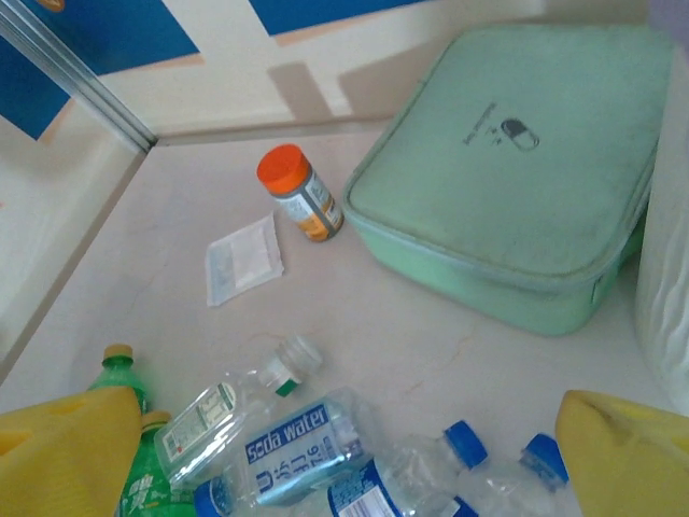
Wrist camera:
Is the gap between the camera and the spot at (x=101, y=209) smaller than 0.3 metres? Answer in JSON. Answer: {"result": false}
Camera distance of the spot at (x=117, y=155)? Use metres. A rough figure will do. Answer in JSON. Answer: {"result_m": 0.79}
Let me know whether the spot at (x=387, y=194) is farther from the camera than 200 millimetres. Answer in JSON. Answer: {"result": true}
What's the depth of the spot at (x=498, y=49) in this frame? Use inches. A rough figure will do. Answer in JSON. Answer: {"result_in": 16}
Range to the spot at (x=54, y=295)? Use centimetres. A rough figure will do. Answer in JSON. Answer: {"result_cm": 68}
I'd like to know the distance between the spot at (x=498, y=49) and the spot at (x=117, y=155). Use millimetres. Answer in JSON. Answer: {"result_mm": 689}
